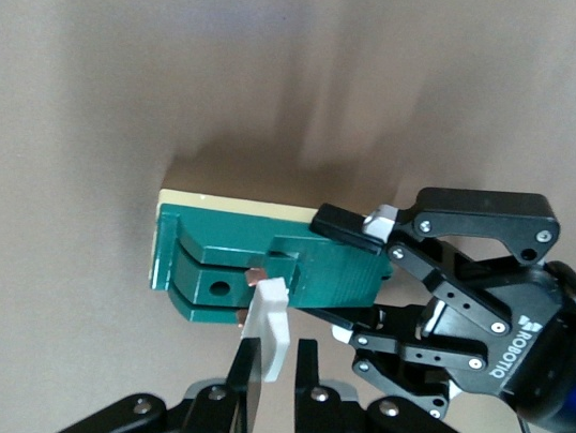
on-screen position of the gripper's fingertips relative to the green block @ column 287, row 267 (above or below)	Below.
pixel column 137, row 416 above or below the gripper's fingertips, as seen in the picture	Below.
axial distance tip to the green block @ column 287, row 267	21 mm.
